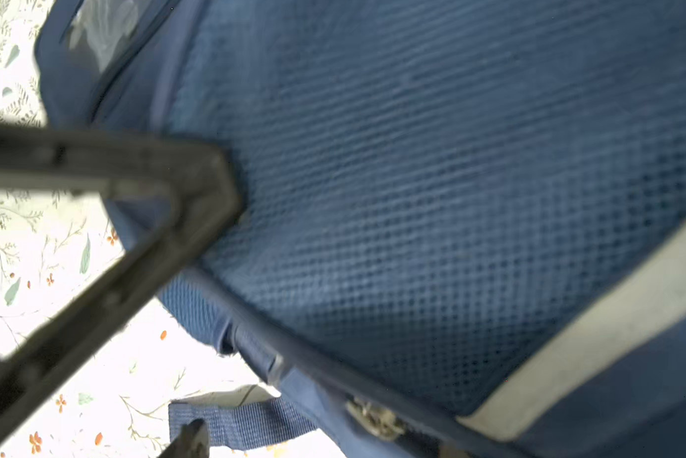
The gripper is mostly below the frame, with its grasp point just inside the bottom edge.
How far laterally do the gripper fingers have to travel to be aligned with the bag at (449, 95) in centimeters? Roughly is fine.
=> right: 2 centimeters
What is the vertical displacement of the bag from the gripper axis in the gripper's frame in centimeters? Roughly is fine.
=> up: 8 centimeters
